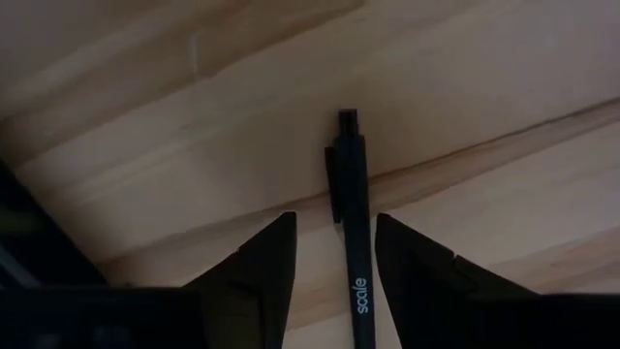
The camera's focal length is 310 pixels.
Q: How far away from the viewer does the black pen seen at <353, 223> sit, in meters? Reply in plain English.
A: It's 0.116 metres away.
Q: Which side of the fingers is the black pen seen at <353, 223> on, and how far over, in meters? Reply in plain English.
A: Something like 0.005 metres right.
